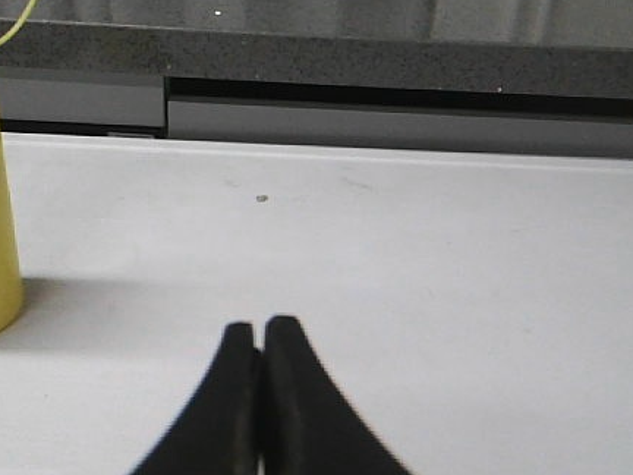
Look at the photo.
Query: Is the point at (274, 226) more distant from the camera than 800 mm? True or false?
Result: false
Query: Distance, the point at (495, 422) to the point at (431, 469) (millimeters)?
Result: 46 mm
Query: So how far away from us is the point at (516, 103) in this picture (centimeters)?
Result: 61.1 cm
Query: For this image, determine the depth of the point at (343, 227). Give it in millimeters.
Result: 493 mm
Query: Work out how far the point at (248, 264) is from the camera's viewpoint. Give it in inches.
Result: 17.7 in
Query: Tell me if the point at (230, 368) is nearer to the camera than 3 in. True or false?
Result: false
